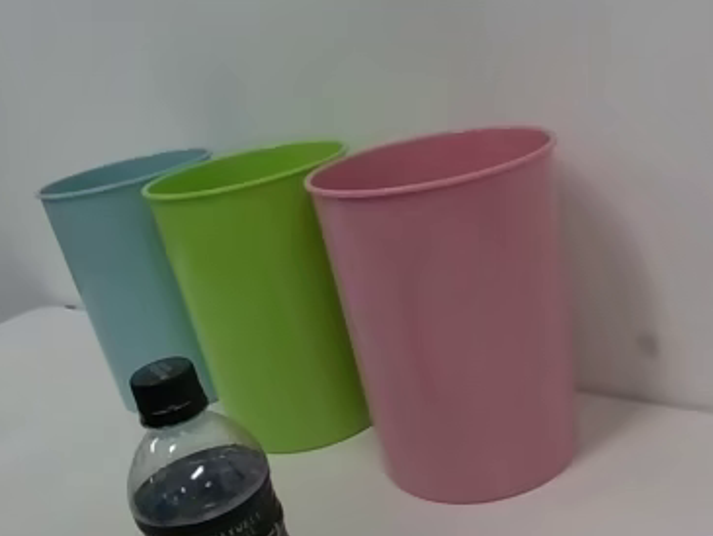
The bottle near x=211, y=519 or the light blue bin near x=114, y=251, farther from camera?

the light blue bin

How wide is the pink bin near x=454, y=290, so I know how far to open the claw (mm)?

147 millimeters

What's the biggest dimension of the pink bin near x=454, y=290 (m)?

0.268 meters

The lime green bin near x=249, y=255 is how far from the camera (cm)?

56.0 centimeters

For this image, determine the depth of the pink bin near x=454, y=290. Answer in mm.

461 millimeters

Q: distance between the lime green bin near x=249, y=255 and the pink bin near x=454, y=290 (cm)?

17.7 centimeters

